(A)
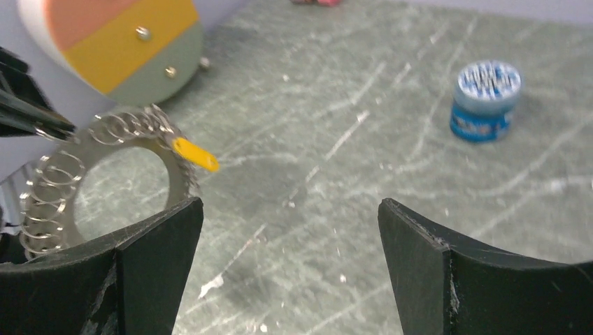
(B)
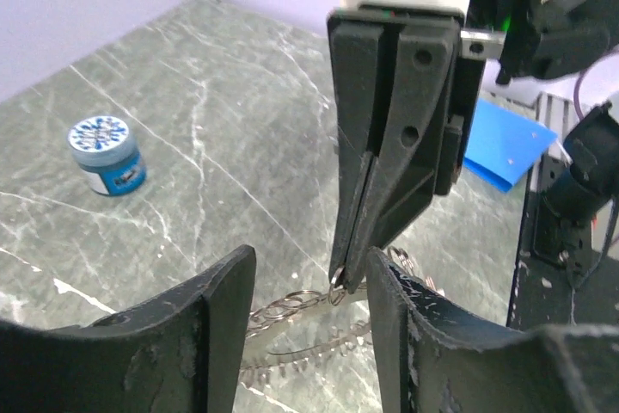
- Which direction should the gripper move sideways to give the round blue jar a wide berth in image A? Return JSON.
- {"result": "left"}
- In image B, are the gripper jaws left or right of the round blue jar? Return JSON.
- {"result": "right"}
